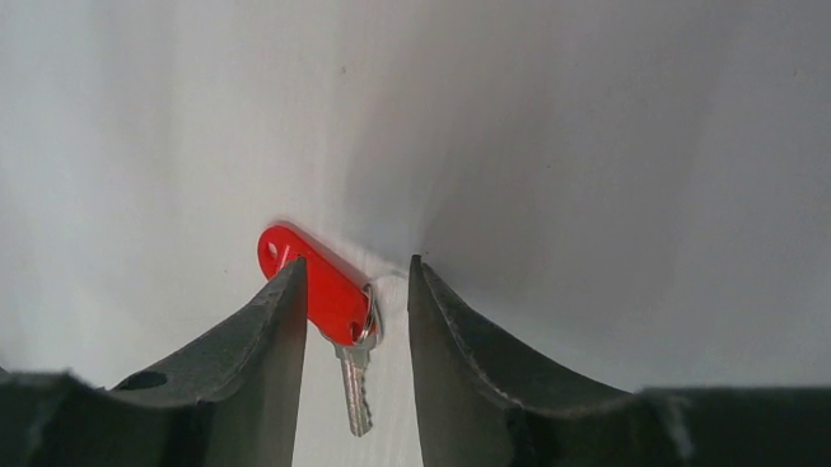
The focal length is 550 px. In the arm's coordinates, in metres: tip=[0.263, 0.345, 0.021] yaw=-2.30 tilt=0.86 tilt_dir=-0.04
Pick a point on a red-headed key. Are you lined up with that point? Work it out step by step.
Red-headed key: pixel (341, 312)
Spot straight below the gripper: (381, 263)
Offset right in the picture ≈ -0.012 m
Offset up in the picture ≈ -0.016 m
Picture right, in the arm's axes = (cos(yaw), sin(yaw)) = (cos(-2.30), sin(-2.30)) = (-0.666, -0.746)
Picture up, in the arm's axes = (-sin(yaw), cos(yaw)) = (0.746, -0.666)
Move = offset right · picture right + offset up · picture up = -0.012 · (-0.666, -0.746) + (-0.016) · (0.746, -0.666) = (-0.004, 0.020) m
Goal = tip + move = (0.263, 0.345) + (-0.004, 0.020) = (0.259, 0.365) m
Distance to move = √((-0.004)² + 0.020²) = 0.02040 m
Lined up (within 0.02 m)? 0.02040 ≥ 0.02, so no
